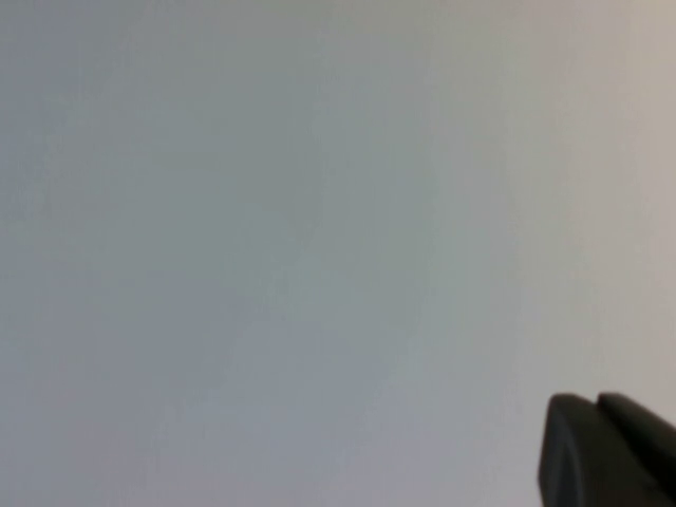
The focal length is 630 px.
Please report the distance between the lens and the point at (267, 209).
The point at (267, 209) appears at a camera distance of 495 millimetres.
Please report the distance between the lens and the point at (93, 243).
The point at (93, 243) appears at a camera distance of 487 millimetres.
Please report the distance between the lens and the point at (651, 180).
The point at (651, 180) appears at a camera distance of 519 millimetres.
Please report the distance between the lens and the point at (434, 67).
The point at (434, 67) appears at a camera distance of 491 millimetres.
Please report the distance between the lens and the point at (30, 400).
The point at (30, 400) appears at a camera distance of 499 millimetres.
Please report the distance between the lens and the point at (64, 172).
The point at (64, 172) appears at a camera distance of 478 millimetres.
